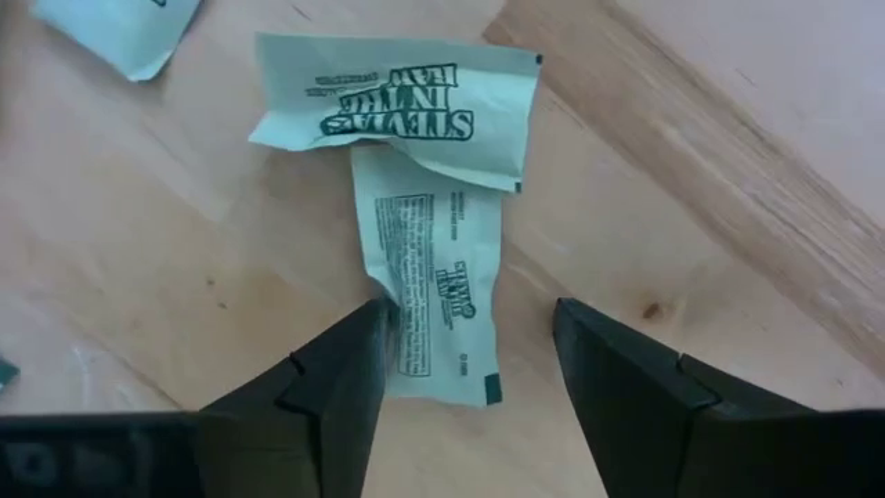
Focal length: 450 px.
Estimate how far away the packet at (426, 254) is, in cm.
10.4
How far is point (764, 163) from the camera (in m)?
0.100
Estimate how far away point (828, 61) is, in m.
0.096
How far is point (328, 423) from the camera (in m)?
0.062
